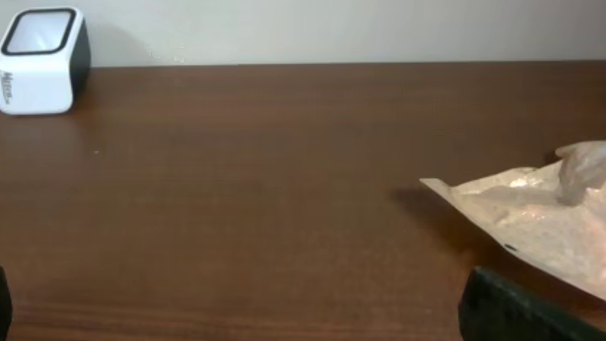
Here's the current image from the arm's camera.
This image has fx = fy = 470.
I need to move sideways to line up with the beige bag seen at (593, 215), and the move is twenty-three centimetres right.
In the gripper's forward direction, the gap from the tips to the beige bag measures eighteen centimetres.
